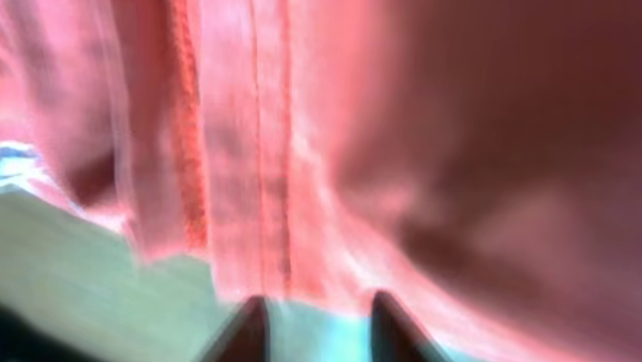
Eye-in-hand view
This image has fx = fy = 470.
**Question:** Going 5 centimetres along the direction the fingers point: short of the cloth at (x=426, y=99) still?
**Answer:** No.

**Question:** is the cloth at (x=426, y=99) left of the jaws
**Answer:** No.

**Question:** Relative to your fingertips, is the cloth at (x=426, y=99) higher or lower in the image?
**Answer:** Higher.

